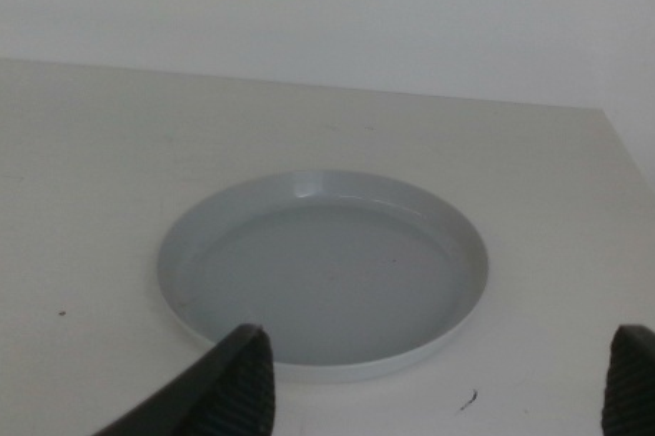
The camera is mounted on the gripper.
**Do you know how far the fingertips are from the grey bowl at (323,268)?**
~0.282 m

